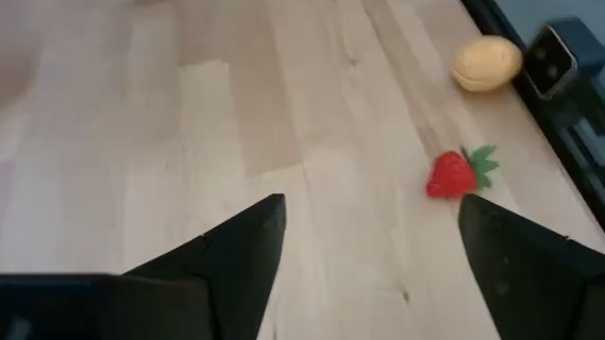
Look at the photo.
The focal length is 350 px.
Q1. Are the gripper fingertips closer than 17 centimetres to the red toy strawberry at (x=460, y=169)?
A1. yes

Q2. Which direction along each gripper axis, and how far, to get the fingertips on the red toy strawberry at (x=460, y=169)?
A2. 6.7 centimetres to the right, 3.2 centimetres down, 11.1 centimetres forward

